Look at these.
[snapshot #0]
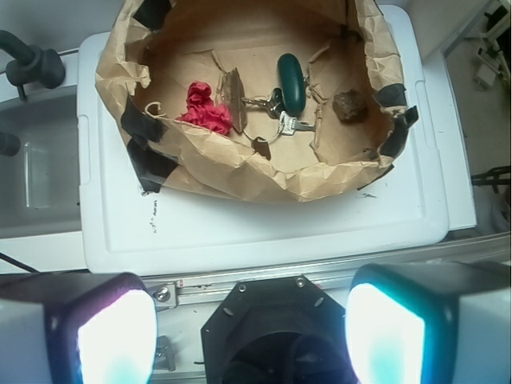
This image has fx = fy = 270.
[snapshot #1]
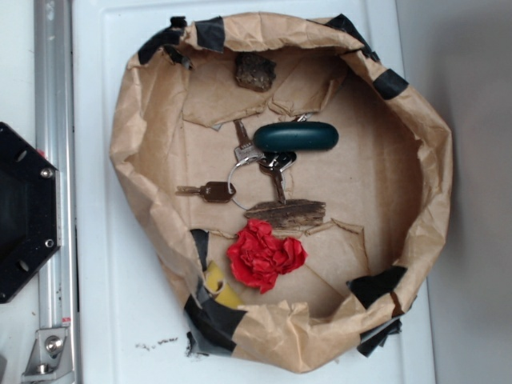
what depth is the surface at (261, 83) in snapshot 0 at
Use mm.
about 302 millimeters

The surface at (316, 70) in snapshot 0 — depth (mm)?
about 301 millimeters

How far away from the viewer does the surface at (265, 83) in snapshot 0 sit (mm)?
about 303 millimeters

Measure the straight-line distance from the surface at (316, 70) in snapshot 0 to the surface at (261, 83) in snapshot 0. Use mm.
about 66 millimeters

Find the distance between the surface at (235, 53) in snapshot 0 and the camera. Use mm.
about 306 millimeters

